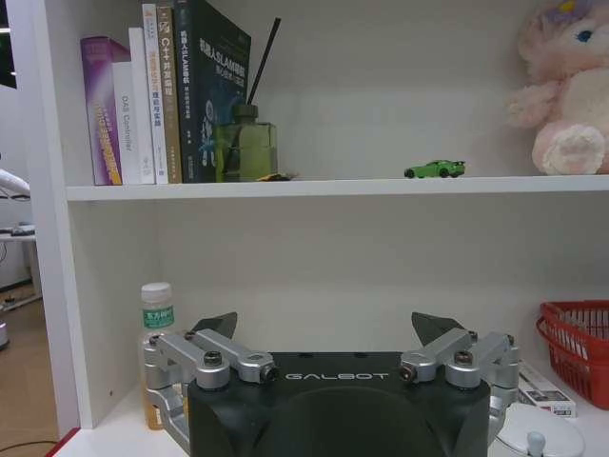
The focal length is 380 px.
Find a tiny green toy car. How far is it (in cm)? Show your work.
Location: (436, 170)
Endpoints: (404, 170), (464, 168)
Size in the image = sqrt((464 - 404)**2 + (170 - 168)**2) = 60 px
True size ~ 8.0 cm
Distance = focal length * true size / size in the image = 380 * 8.0 / 60 = 50.7 cm
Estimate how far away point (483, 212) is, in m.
0.68
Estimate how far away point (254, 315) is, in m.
0.74
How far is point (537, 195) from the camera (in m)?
0.66
